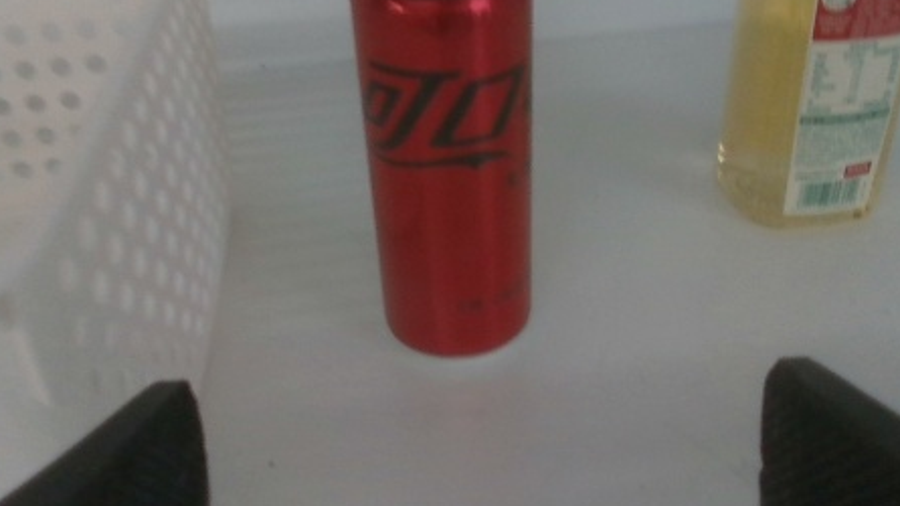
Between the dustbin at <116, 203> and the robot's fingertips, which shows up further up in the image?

the dustbin at <116, 203>

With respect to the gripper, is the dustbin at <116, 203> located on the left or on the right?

left

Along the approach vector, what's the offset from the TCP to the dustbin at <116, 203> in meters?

~0.114 m

